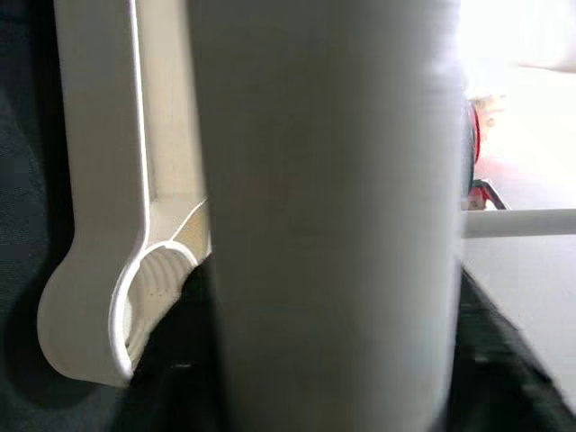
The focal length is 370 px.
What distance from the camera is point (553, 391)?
55 mm

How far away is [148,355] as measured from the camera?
0.059 metres

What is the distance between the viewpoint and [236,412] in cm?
6.0

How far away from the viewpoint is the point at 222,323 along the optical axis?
5.7 centimetres

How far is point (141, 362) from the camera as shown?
0.058 m

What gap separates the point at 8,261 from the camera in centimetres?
14.8

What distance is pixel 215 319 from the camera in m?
0.061
